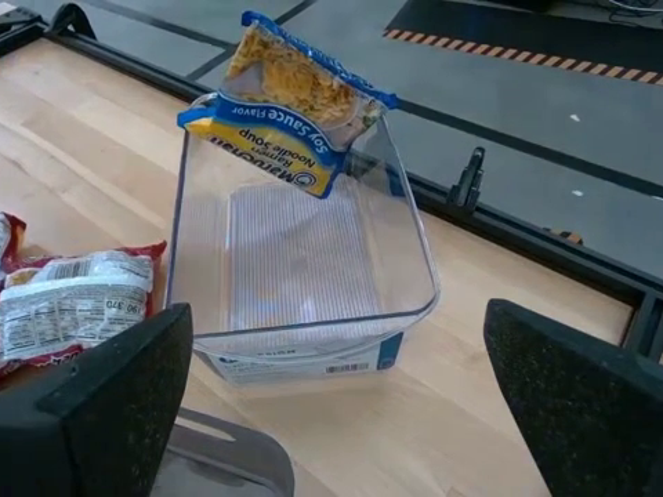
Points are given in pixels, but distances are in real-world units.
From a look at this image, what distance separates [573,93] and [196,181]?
2.084 metres

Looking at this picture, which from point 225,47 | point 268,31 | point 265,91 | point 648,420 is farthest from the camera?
point 225,47

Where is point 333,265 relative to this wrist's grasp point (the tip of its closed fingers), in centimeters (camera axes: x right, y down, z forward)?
(-0.1, -0.4, 27.4)

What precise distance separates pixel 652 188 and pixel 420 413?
5.593 ft

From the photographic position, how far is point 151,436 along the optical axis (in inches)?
3.16

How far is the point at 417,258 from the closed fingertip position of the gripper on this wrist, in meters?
0.178

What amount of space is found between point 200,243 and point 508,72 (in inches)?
84.49

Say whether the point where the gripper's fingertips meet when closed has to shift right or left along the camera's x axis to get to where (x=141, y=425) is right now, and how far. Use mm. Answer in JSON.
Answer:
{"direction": "left", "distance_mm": 36}

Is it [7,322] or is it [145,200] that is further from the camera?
[145,200]

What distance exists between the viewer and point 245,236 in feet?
1.333

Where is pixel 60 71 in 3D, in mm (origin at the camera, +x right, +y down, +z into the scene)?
(-384, -252, 603)

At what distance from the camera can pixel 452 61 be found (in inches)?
86.46

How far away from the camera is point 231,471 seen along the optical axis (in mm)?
280

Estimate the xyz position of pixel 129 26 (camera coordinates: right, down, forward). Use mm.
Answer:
(-1220, -1337, 2599)

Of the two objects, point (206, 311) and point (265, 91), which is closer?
point (265, 91)

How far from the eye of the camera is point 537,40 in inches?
89.74

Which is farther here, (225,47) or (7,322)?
(225,47)

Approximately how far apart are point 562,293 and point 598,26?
8.403 ft

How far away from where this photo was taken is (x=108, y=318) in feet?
1.031

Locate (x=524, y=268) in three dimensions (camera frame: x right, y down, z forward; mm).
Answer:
(157, 16, 378)

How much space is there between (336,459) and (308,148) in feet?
0.704

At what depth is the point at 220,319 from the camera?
1.159ft

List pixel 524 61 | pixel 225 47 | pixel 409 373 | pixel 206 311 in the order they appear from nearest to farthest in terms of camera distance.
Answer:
1. pixel 409 373
2. pixel 206 311
3. pixel 524 61
4. pixel 225 47

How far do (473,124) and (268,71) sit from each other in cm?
175.3

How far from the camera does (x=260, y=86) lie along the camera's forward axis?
0.976 feet

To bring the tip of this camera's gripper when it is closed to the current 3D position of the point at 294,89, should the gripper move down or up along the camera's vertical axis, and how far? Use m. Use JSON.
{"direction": "up", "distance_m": 0.126}

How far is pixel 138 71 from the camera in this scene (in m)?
0.576
